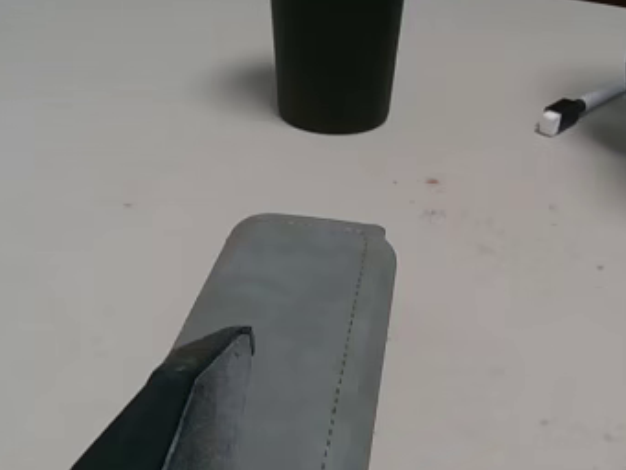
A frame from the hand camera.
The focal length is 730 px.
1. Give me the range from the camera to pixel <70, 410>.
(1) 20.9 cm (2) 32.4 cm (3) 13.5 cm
1
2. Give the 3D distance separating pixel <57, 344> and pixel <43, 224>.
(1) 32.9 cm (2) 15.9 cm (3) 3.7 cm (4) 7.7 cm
4
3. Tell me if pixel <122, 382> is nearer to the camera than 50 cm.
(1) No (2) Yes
2
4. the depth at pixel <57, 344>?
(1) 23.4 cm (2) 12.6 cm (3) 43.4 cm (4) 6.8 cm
1
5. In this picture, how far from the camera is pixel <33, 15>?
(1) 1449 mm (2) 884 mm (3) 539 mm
3
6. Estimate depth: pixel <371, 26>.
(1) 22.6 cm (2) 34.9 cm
2
